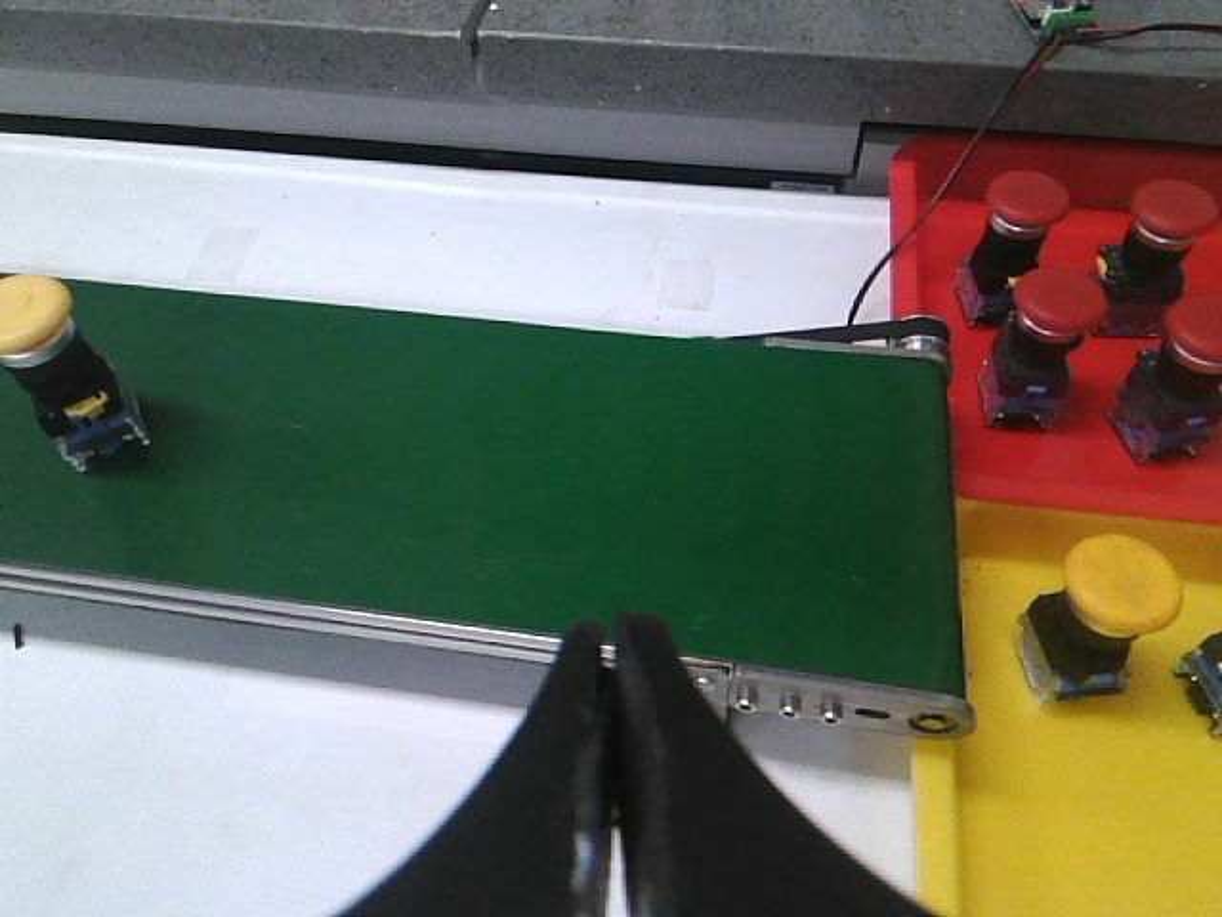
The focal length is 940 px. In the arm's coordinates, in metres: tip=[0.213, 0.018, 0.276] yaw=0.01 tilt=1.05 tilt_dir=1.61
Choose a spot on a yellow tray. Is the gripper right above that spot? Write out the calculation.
Yellow tray: pixel (1075, 807)
Where the gripper would land: below the picture
Error right in the picture: about 0.156 m
Error up in the picture: about 0.069 m
Picture right, in the arm's axes = (cos(yaw), sin(yaw)) = (cos(0.01), sin(0.01)) = (1.000, 0.010)
Picture up, in the arm's axes = (-sin(yaw), cos(yaw)) = (-0.010, 1.000)
Move = error right * picture right + error up * picture up = 0.156 * (1.000, 0.010) + 0.069 * (-0.010, 1.000) = (0.155, 0.071) m
New position = tip + move = (0.213, 0.018) + (0.155, 0.071) = (0.368, 0.089) m
Length of the move = sqrt(0.155^2 + 0.071^2) = 0.170 m
Lined up (within 0.02 m)? 0.170 >= 0.02, so no
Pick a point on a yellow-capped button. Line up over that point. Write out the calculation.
Yellow-capped button: pixel (35, 304)
Where the gripper would land: below the picture
Error right in the picture: about -0.210 m
Error up in the picture: about 0.200 m
Picture right, in the arm's axes = (cos(yaw), sin(yaw)) = (cos(0.01), sin(0.01)) = (1.000, 0.010)
Picture up, in the arm's axes = (-sin(yaw), cos(yaw)) = (-0.010, 1.000)
Move = error right * picture right + error up * picture up = -0.210 * (1.000, 0.010) + 0.200 * (-0.010, 1.000) = (-0.212, 0.198) m
New position = tip + move = (0.213, 0.018) + (-0.212, 0.198) = (0.001, 0.216) m
Length of the move = sqrt((-0.212)^2 + 0.198^2) = 0.290 m
Lined up to begin with (within 0.02 m)? 0.290 >= 0.02, so no
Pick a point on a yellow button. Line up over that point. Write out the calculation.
Yellow button: pixel (1127, 591)
Where the gripper would land: below the picture
Error right in the picture: about 0.163 m
Error up in the picture: about 0.115 m
Picture right, in the arm's axes = (cos(yaw), sin(yaw)) = (cos(0.01), sin(0.01)) = (1.000, 0.010)
Picture up, in the arm's axes = (-sin(yaw), cos(yaw)) = (-0.010, 1.000)
Move = error right * picture right + error up * picture up = 0.163 * (1.000, 0.010) + 0.115 * (-0.010, 1.000) = (0.162, 0.117) m
New position = tip + move = (0.213, 0.018) + (0.162, 0.117) = (0.375, 0.135) m
Length of the move = sqrt(0.162^2 + 0.117^2) = 0.200 m
Lined up to begin with (within 0.02 m)? 0.200 >= 0.02, so no
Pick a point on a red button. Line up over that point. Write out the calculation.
Red button: pixel (1028, 199)
Where the gripper would land: below the picture
Error right in the picture: about 0.185 m
Error up in the picture: about 0.319 m
Picture right, in the arm's axes = (cos(yaw), sin(yaw)) = (cos(0.01), sin(0.01)) = (1.000, 0.010)
Picture up, in the arm's axes = (-sin(yaw), cos(yaw)) = (-0.010, 1.000)
Move = error right * picture right + error up * picture up = 0.185 * (1.000, 0.010) + 0.319 * (-0.010, 1.000) = (0.182, 0.321) m
New position = tip + move = (0.213, 0.018) + (0.182, 0.321) = (0.395, 0.339) m
Length of the move = sqrt(0.182^2 + 0.321^2) = 0.369 m
Lined up to begin with (within 0.02 m)? 0.369 >= 0.02, so no
